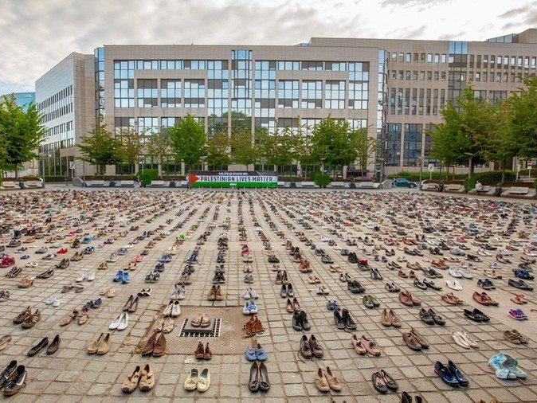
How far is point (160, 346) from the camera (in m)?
4.352
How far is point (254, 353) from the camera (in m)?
4.180
